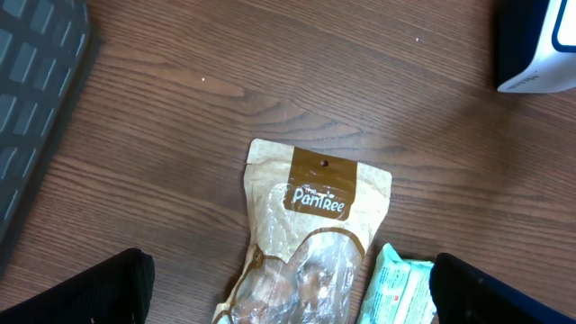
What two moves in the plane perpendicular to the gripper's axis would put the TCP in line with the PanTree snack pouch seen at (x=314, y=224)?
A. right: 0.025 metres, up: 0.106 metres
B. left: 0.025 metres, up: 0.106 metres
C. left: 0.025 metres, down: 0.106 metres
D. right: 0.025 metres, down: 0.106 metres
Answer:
D.
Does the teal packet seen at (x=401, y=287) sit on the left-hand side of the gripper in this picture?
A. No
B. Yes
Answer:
A.
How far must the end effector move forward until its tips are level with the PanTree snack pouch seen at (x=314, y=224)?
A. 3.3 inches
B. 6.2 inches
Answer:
B.
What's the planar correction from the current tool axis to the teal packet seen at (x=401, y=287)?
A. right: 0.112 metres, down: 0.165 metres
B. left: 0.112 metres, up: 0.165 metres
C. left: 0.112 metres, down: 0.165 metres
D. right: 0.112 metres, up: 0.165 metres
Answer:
A.
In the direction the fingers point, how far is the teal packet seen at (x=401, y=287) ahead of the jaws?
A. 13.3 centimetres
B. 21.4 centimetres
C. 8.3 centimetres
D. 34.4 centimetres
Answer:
A.
